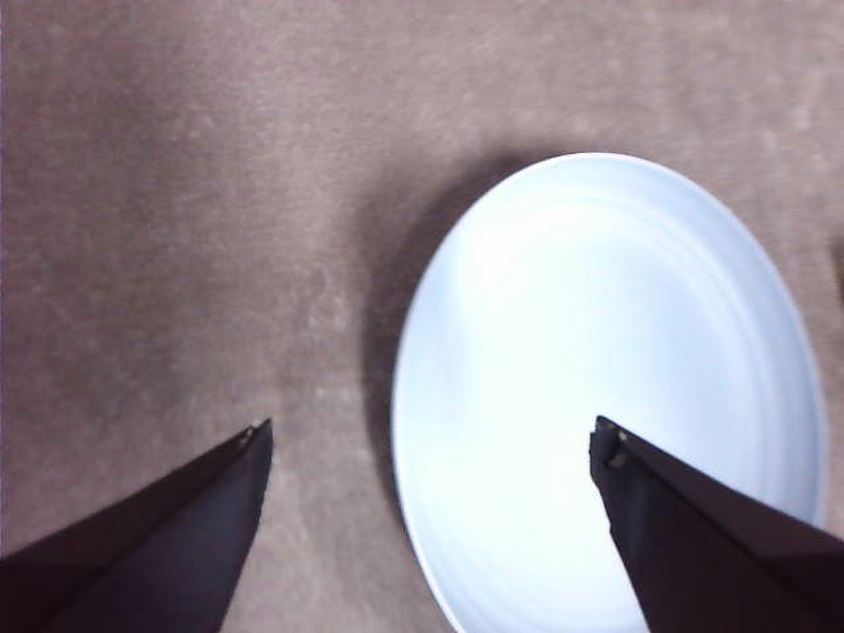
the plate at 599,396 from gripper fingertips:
0.126 m
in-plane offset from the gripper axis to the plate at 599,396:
0.067 m to the right, then 0.041 m down
